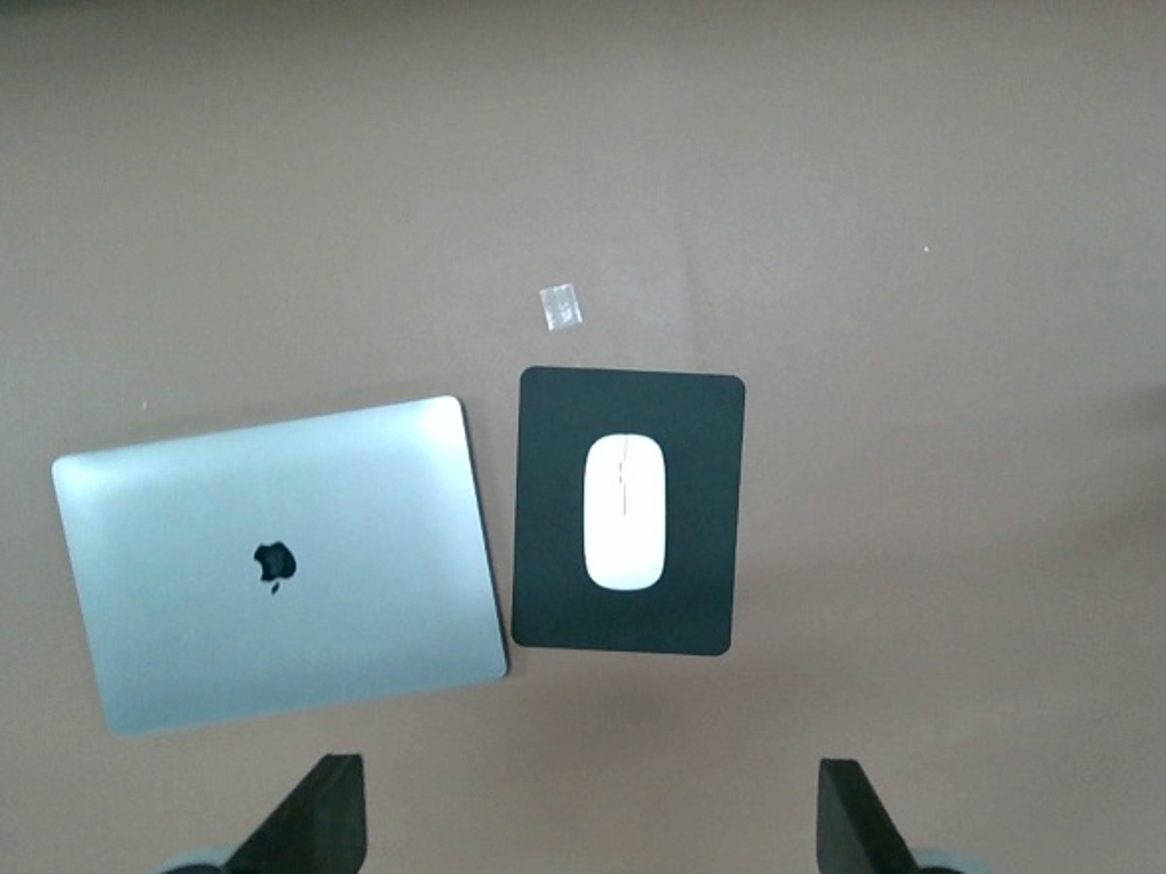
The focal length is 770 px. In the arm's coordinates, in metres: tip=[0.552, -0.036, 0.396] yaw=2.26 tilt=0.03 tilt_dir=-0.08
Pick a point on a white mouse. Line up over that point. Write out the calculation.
White mouse: pixel (622, 509)
Where the gripper would land: (638, 511)
Error right in the image ≈ -0.012 m
Error up in the image ≈ 0.002 m
Image right, in the arm's axes = (cos(yaw), sin(yaw)) = (cos(2.26), sin(2.26)) = (-0.636, 0.772)
Image up, in the arm's axes = (-sin(yaw), cos(yaw)) = (-0.772, -0.636)
Move = error right × image right + error up × image up = -0.012 × (-0.636, 0.772) + 0.002 × (-0.772, -0.636) = (0.006, -0.011) m
Target = tip + move = (0.552, -0.036) + (0.006, -0.011) = (0.558, -0.047) m
Length of the move = √(0.006² + (-0.011)²) = 0.013 m
Lined up before moving (within 0.02 m)? 0.013 < 0.02, so yes
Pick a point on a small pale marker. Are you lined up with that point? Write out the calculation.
Small pale marker: pixel (565, 306)
Where the gripper would land: (638, 511)
Error right in the image ≈ -0.050 m
Error up in the image ≈ 0.149 m
Image right, in the arm's axes = (cos(yaw), sin(yaw)) = (cos(2.26), sin(2.26)) = (-0.636, 0.772)
Image up, in the arm's axes = (-sin(yaw), cos(yaw)) = (-0.772, -0.636)
Move = error right × image right + error up × image up = -0.050 × (-0.636, 0.772) + 0.149 × (-0.772, -0.636) = (-0.083, -0.133) m
Target = tip + move = (0.552, -0.036) + (-0.083, -0.133) = (0.469, -0.169) m
Length of the move = √((-0.083)² + (-0.133)²) = 0.157 m
Lined up (within 0.02 m)? 0.157 ≥ 0.02, so no
